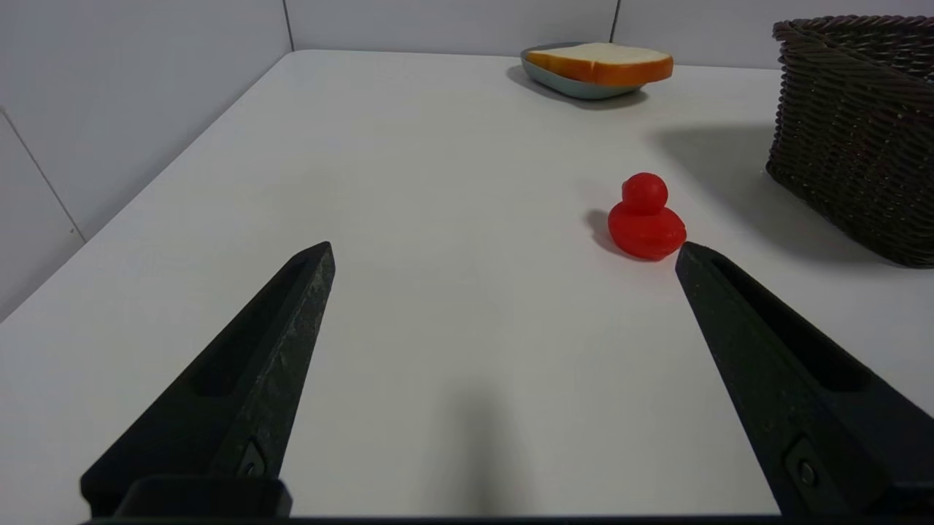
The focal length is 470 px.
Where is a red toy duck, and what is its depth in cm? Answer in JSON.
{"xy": [645, 217], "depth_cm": 29.3}
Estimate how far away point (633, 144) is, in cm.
41.5
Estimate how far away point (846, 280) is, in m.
0.293
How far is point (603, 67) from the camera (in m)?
0.442
